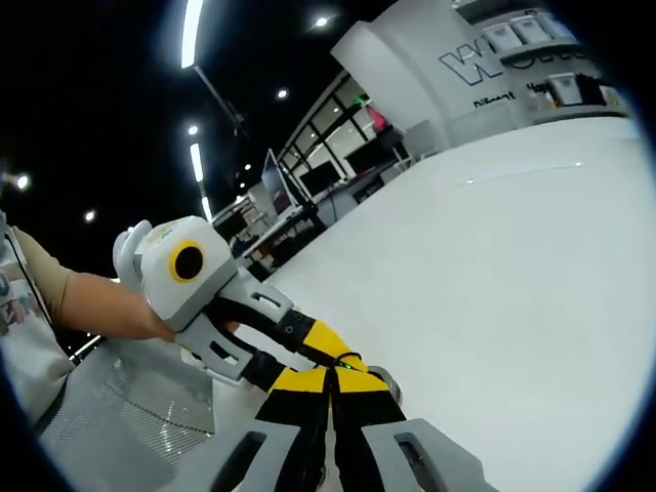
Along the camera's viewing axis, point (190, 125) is 1.80 m out.
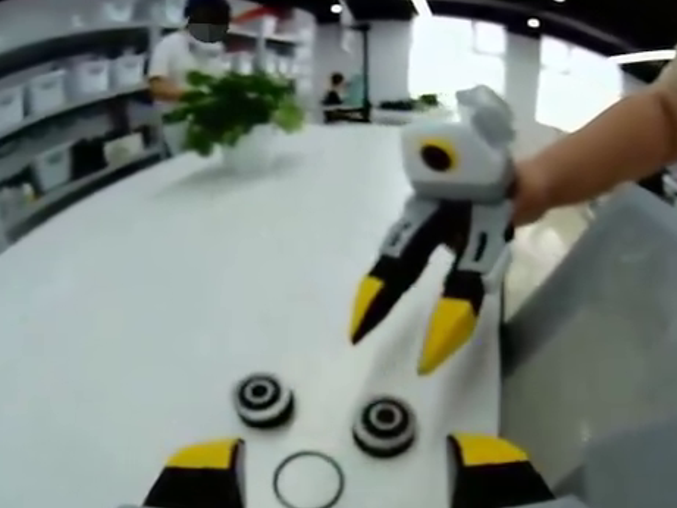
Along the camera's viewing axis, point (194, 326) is 0.28 m out.
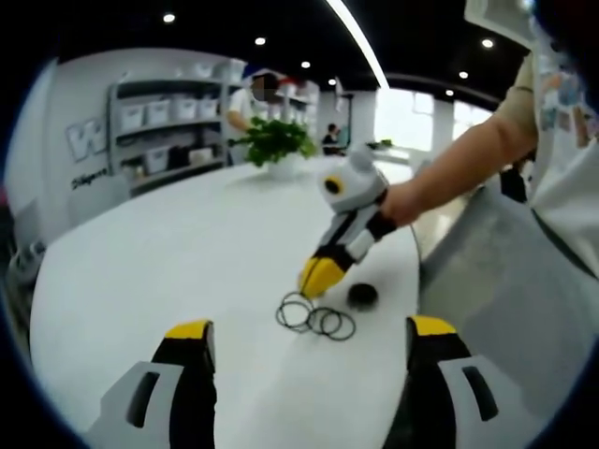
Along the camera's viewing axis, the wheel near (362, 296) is 0.24 m out.
